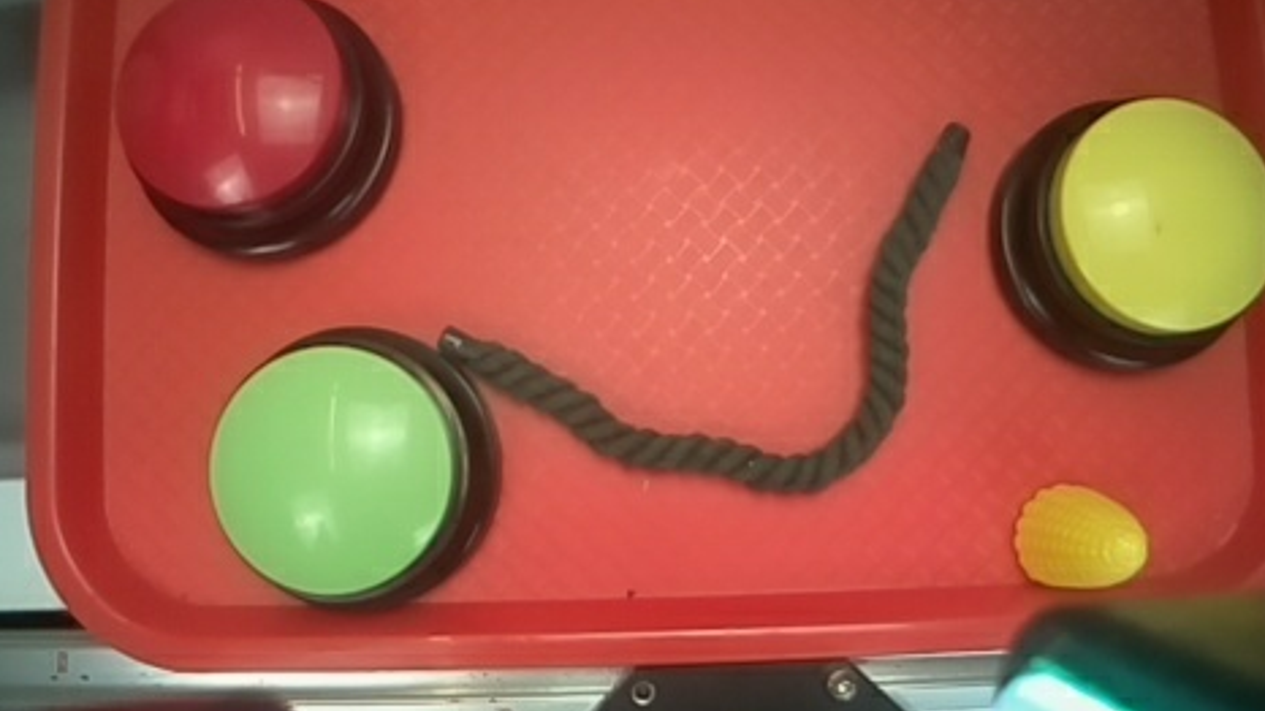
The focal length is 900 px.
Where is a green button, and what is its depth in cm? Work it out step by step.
Location: (335, 449)
Opposite edges: (264, 573), (401, 367)
Size in pixels = √((401 − 264)² + (573 − 367)²) = 247 px
True size ≈ 7.0 cm
Depth = focal length × true size / size in pixels = 900 × 7.0 / 247 = 25.5 cm
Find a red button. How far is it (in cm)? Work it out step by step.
Location: (234, 90)
Opposite edges: (118, 99), (348, 99)
Size in pixels = 348 − 118 = 230 px
True size ≈ 6.9 cm
Depth = focal length × true size / size in pixels = 900 × 6.9 / 230 = 27.0 cm
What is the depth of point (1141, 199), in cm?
25.5
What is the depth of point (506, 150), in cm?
28.8
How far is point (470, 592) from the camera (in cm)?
27.9
